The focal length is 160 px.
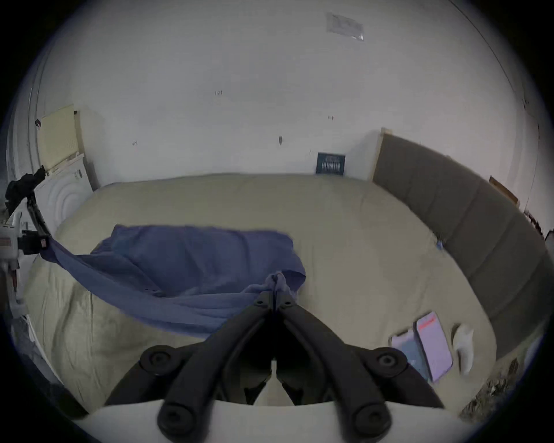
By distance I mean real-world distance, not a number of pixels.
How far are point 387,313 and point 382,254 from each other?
0.546 ft

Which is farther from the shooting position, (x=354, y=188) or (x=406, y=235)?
(x=354, y=188)

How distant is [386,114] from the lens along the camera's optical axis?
73.5 cm

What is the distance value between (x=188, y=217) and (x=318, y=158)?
78.2 centimetres

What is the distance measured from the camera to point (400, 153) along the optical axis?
1.942 feet

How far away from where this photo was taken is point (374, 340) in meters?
0.209

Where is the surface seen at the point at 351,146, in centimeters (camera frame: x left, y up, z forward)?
(-45.7, 46.1, 87.5)

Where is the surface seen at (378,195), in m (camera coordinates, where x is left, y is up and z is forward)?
(-0.444, 0.114, 0.629)

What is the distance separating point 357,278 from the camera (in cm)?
31.9

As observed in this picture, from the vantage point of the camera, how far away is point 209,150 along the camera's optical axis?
850 mm

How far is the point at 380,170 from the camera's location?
765 millimetres

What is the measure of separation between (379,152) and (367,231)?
0.613 m

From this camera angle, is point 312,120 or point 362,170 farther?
point 362,170

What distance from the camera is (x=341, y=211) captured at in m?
0.537

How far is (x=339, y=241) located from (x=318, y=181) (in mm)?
422

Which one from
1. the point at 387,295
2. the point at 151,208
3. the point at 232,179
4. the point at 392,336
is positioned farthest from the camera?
the point at 232,179

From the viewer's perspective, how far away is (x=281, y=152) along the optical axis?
0.892 metres

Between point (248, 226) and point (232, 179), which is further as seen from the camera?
point (232, 179)

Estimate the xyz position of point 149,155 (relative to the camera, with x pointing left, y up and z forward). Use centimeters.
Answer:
(84.7, 44.1, 81.1)

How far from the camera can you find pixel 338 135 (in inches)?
32.96

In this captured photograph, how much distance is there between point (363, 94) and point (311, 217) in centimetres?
84.6

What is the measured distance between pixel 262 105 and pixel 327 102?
35.5 cm

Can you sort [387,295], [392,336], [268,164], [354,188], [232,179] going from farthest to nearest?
[268,164] → [232,179] → [354,188] → [387,295] → [392,336]
